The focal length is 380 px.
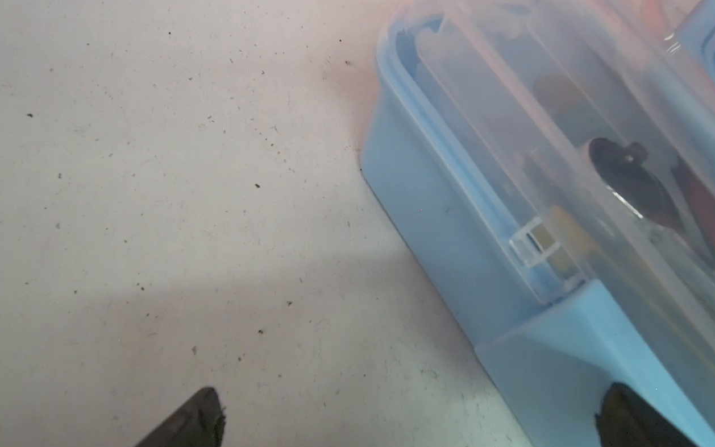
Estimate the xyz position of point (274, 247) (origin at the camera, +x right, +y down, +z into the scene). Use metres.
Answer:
(-0.034, 0.009, 0.174)

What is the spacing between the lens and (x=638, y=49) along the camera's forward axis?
0.243 feet

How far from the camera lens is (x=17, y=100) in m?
0.176

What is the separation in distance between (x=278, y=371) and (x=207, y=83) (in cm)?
13.4

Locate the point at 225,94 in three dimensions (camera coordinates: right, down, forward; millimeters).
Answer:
(-65, -62, 199)

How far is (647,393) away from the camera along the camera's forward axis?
8.9cm

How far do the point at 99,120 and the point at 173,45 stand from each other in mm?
52

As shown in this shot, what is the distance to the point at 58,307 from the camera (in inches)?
5.91

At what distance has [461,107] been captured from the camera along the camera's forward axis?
0.119 meters

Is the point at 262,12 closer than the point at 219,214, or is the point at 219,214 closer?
the point at 219,214

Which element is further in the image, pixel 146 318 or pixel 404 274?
pixel 404 274

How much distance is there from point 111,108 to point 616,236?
20.5 cm

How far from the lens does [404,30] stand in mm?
132

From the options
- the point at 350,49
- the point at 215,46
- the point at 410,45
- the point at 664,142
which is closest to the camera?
the point at 664,142

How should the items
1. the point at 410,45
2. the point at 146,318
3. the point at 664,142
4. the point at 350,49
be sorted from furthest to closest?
the point at 350,49 > the point at 146,318 > the point at 410,45 > the point at 664,142

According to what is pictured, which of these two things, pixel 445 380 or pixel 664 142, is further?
pixel 445 380

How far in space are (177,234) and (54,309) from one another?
1.69 inches

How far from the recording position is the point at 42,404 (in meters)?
0.139

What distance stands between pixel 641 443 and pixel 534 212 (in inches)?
2.26

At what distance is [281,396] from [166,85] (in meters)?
0.144

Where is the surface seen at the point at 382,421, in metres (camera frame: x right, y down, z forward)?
(0.011, 0.072, 0.155)

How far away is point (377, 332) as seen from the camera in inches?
6.62

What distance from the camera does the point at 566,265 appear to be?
0.342ft
